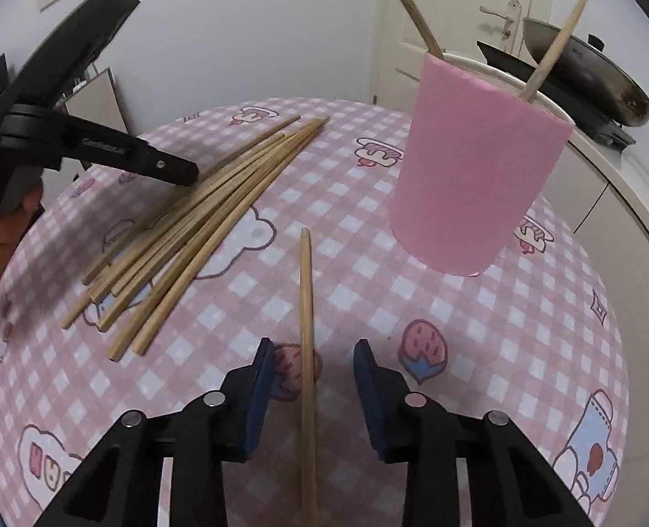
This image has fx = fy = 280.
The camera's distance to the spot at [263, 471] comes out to 9 cm.
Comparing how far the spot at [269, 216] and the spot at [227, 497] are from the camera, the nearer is the spot at [227, 497].
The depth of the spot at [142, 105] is 106 cm.
